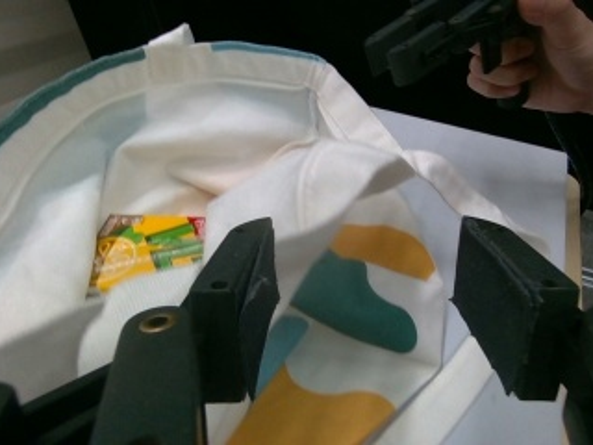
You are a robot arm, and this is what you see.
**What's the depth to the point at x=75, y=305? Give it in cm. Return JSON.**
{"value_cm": 22.1}

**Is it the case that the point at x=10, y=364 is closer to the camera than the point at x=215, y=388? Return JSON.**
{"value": false}

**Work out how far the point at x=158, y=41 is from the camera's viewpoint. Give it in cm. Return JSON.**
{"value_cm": 28.5}

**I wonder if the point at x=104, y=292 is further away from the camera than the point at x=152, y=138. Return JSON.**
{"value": false}

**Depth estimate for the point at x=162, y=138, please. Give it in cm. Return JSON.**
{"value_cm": 30.8}

